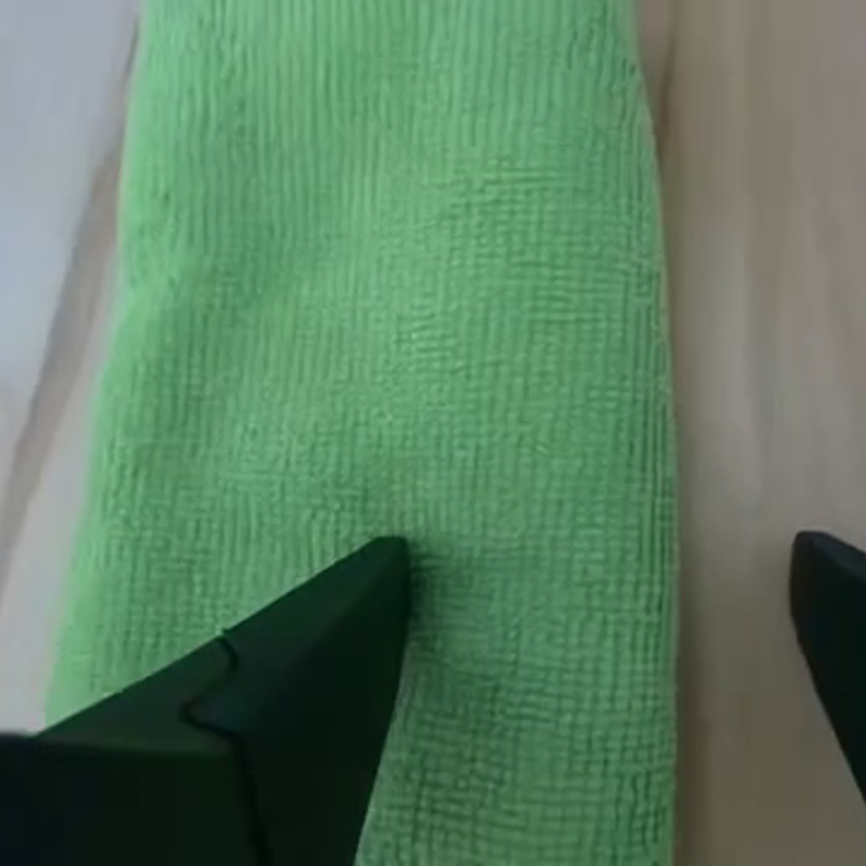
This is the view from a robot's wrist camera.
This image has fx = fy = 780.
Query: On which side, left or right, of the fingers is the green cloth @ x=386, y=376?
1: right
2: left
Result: 2
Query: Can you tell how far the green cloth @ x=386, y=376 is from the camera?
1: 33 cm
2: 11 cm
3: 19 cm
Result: 2
